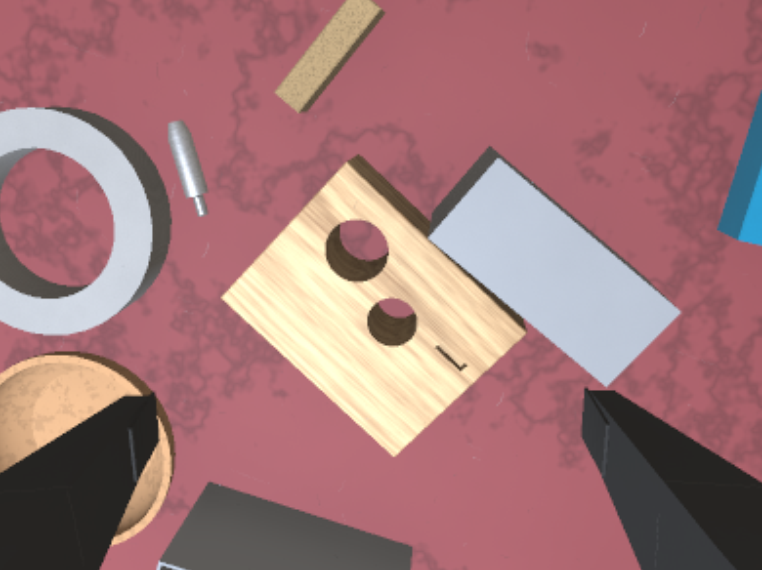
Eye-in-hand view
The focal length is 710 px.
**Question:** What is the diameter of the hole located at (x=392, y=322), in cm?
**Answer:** roughly 2.3 centimetres

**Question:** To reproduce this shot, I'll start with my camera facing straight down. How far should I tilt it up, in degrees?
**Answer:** roughly 16 degrees

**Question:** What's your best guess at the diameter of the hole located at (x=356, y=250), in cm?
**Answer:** roughly 2.9 centimetres

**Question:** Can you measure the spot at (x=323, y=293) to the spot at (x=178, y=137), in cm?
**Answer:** roughly 10.7 centimetres

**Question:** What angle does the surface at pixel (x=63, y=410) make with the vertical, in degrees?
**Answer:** roughly 90 degrees

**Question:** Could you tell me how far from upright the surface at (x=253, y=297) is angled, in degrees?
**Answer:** roughly 90 degrees

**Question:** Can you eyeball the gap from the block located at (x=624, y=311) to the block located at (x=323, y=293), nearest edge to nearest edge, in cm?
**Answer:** roughly 0.4 centimetres

